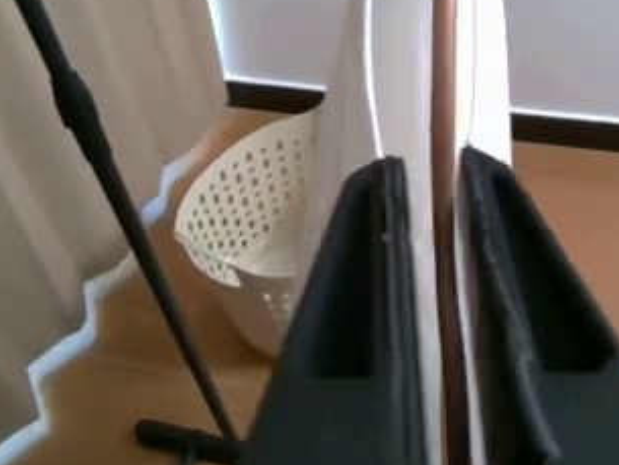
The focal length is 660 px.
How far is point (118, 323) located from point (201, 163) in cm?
45.3

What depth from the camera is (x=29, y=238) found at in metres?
1.152

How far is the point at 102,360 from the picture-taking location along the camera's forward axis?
1.334 m

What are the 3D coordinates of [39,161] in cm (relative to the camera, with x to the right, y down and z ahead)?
(-44.2, -11.9, 113.1)

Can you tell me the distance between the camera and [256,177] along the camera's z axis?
1.309m

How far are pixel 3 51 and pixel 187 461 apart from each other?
28.20 inches

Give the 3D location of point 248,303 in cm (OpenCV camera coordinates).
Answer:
(-9.6, 11.5, 109.4)

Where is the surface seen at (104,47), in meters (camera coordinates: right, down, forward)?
(-0.374, -0.342, 1.241)

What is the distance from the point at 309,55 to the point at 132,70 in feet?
1.514

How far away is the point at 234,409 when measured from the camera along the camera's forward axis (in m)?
1.216

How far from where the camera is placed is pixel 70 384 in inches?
51.42

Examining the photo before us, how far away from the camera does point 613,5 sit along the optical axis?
1220mm

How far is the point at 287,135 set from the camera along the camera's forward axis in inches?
50.78

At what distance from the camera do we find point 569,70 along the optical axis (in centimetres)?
135.3

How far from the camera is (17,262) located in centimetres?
113.2
